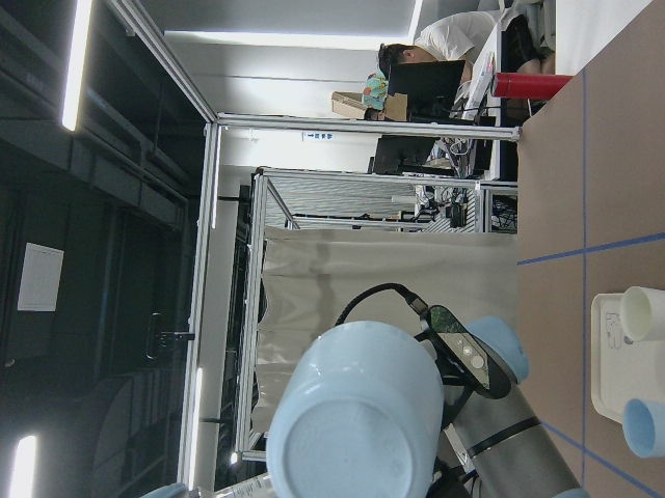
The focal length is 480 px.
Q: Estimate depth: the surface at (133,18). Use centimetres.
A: Roughly 88.1 centimetres.
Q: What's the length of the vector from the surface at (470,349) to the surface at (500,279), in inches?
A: That's roughly 63.5 inches.
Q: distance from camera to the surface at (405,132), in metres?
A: The surface at (405,132) sits about 1.417 metres away.
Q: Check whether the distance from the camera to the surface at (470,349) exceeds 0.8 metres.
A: no
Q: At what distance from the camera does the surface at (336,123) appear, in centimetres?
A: The depth is 143.7 centimetres.
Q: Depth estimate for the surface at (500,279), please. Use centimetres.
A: 195.0 centimetres.
